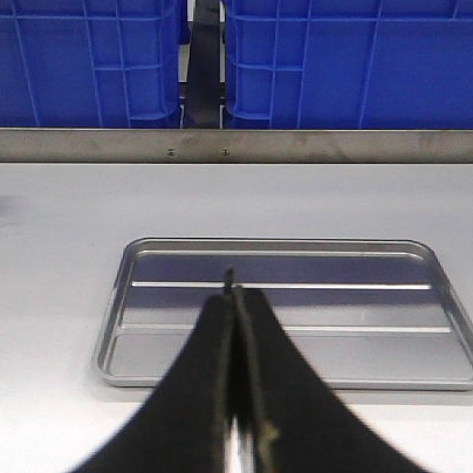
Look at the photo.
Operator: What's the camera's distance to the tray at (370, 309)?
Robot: 0.389 meters
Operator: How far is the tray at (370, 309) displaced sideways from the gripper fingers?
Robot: right: 0.096 meters
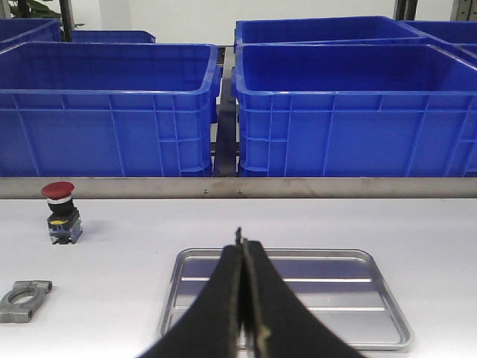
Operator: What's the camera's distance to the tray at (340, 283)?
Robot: 0.406 meters
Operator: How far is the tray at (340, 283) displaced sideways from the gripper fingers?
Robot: right: 0.113 meters
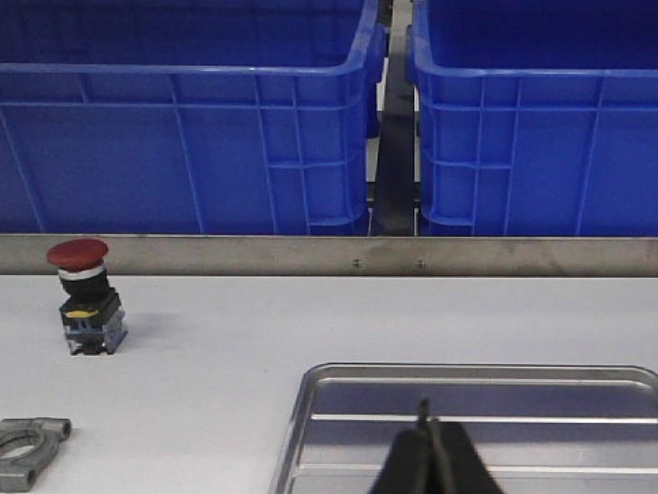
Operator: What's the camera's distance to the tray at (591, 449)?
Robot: 0.388 meters
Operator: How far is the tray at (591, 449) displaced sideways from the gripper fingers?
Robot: right: 0.098 meters
